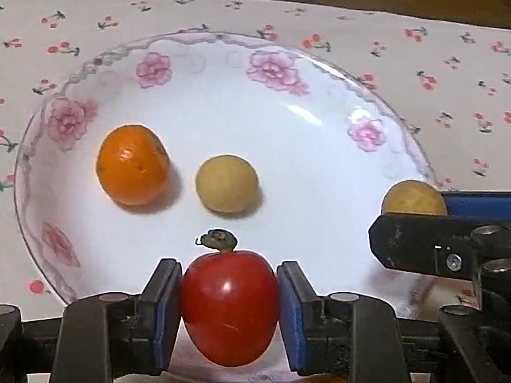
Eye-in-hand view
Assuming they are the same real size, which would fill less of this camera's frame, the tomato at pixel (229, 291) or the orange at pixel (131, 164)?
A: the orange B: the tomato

A: the orange

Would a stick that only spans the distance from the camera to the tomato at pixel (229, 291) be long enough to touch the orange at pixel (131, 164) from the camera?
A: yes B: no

B: no

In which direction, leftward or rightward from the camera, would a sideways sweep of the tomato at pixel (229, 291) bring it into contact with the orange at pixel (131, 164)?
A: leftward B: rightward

A: leftward

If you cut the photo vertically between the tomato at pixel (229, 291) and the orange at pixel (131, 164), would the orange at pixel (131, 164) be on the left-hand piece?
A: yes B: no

A: yes

